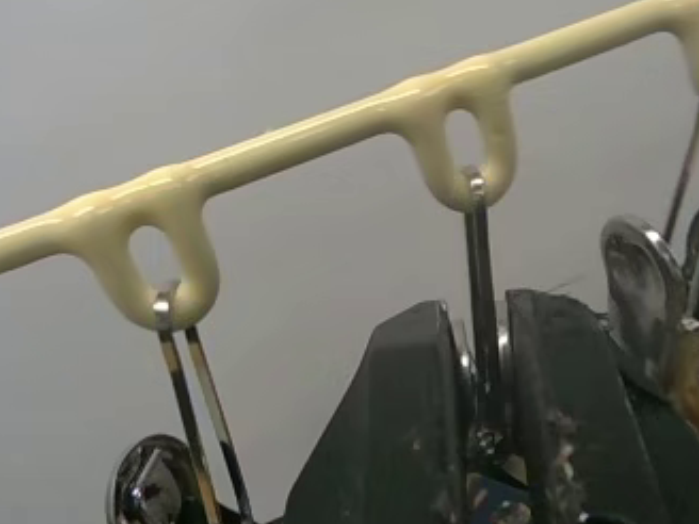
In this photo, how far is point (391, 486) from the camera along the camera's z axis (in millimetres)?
68

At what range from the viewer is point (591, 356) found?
8.0 cm

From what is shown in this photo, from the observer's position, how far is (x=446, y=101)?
0.108 meters

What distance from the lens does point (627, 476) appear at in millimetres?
65

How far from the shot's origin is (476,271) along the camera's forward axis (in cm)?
11.1

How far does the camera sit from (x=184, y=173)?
108mm
